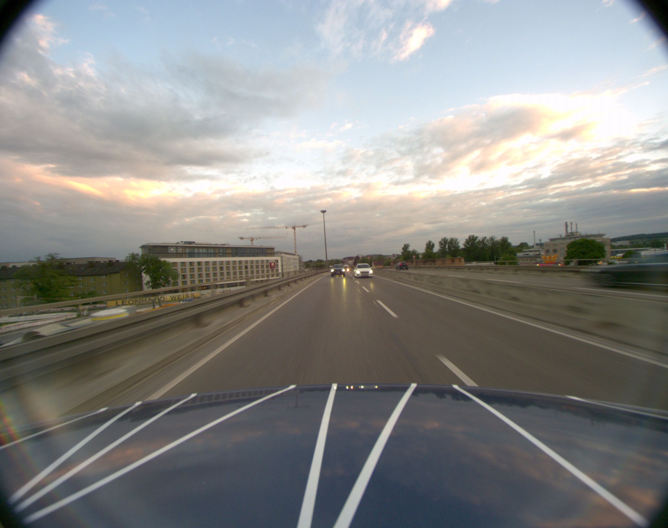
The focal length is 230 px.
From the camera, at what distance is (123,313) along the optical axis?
72.2ft

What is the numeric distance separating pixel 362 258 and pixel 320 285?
31367mm

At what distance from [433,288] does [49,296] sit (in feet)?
335

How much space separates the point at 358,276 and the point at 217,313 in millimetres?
22398

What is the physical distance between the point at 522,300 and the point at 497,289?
1.26 meters

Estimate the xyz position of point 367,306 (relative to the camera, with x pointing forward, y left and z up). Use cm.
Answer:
(877, -118, -151)

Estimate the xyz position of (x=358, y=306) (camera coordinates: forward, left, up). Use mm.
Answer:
(8859, -880, -1493)

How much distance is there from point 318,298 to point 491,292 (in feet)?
23.3

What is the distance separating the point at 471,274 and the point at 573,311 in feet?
60.2

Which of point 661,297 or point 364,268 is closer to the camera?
point 661,297

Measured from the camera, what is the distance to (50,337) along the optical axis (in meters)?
34.8

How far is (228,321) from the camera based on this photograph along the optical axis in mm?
6480

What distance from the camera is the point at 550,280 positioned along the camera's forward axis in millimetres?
14729

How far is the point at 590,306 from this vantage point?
17.1ft

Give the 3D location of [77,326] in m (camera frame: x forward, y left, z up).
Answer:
(37.52, 41.28, -9.53)

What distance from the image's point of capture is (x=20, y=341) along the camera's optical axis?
33.5 meters

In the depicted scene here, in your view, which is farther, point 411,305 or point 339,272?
point 339,272

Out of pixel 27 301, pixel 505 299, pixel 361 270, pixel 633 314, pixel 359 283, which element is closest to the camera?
pixel 633 314

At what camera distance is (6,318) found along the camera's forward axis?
50.2 meters

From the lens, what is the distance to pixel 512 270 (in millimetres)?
20464

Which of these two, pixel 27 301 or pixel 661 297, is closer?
pixel 661 297

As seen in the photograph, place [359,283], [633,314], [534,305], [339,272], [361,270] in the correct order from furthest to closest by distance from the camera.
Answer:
[339,272]
[361,270]
[359,283]
[534,305]
[633,314]

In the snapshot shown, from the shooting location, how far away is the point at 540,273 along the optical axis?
57.4 ft
